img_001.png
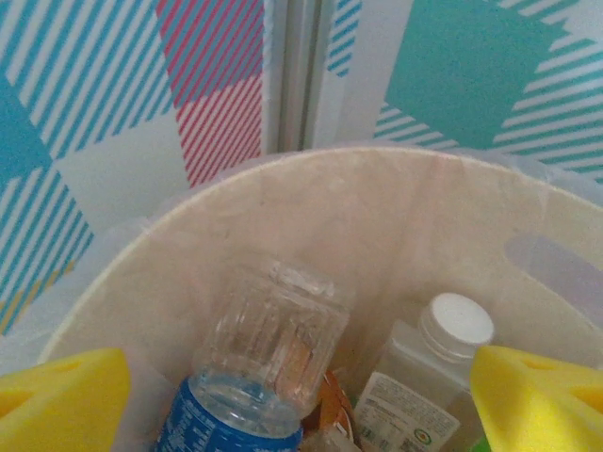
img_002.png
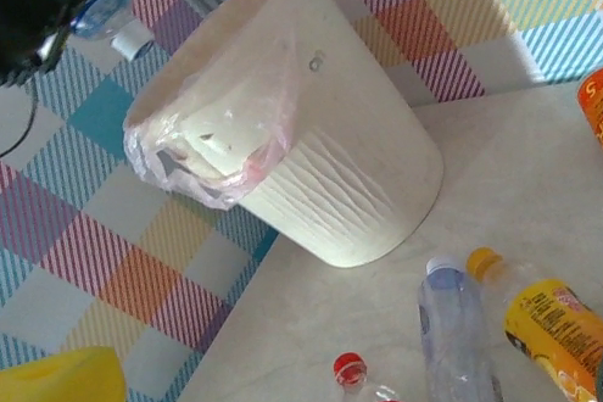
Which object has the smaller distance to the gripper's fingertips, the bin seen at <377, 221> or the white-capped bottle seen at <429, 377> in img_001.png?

bin

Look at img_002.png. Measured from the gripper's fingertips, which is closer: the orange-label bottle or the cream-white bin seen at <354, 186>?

orange-label bottle

